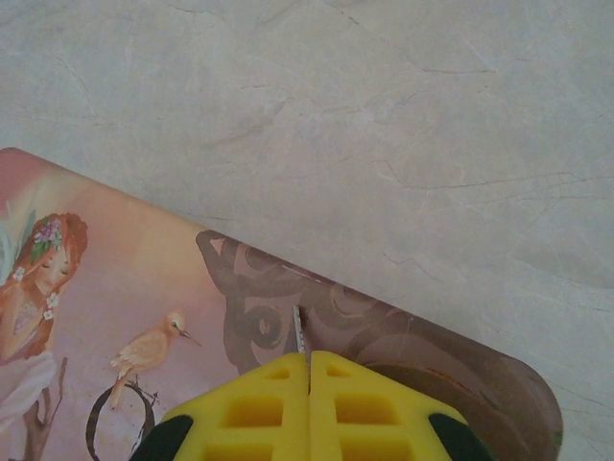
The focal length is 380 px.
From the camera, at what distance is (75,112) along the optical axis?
0.301 metres

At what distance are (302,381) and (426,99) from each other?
17.6 centimetres

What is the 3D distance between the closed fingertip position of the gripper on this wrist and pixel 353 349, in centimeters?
2.0

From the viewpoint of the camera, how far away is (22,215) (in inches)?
6.30

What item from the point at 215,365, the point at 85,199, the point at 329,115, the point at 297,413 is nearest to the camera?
the point at 297,413

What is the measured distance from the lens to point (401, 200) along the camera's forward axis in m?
0.194

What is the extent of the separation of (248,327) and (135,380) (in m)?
0.046

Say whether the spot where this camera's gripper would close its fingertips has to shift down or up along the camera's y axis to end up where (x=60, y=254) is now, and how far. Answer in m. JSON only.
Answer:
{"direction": "up", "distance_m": 0.026}

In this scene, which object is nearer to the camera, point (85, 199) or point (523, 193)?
point (85, 199)

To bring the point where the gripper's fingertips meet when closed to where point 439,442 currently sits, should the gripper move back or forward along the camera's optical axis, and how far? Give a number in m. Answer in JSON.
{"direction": "back", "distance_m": 0.037}

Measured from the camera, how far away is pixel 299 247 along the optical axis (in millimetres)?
206

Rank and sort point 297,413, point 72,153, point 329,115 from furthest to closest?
1. point 72,153
2. point 329,115
3. point 297,413

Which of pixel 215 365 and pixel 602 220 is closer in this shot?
pixel 215 365

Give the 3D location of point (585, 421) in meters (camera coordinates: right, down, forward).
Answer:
(0.111, 0.074, 0.147)

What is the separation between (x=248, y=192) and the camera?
8.89 inches

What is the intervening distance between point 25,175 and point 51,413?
0.332 ft

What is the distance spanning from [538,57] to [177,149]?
217 millimetres

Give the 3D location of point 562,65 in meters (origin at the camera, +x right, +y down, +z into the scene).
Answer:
(0.128, -0.082, 0.184)

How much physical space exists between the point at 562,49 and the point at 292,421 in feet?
0.714

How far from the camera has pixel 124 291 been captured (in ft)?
0.449

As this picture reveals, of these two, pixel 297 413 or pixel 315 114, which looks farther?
pixel 315 114

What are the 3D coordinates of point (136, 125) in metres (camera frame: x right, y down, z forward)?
(-0.121, -0.078, 0.273)

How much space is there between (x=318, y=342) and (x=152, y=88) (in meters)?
0.246

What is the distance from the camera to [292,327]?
0.115 m

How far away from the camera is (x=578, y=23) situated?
7.35 inches

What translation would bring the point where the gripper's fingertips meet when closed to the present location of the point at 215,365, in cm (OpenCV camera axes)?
(-2.9, 0.8, 2.7)

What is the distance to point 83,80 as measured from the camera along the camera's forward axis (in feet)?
1.012
